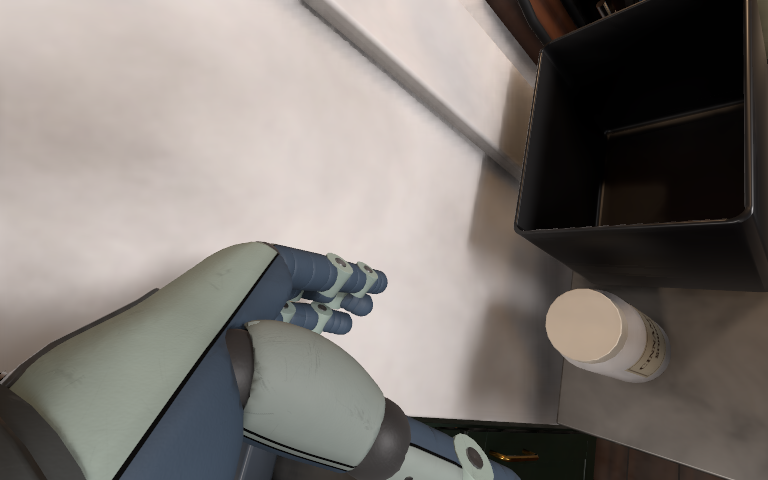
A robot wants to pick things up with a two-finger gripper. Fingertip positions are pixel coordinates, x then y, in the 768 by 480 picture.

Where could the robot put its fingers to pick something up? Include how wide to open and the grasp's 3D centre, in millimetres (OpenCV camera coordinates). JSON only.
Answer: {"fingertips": [[587, 284], [613, 386]], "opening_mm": 85, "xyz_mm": [182, 78, 317]}

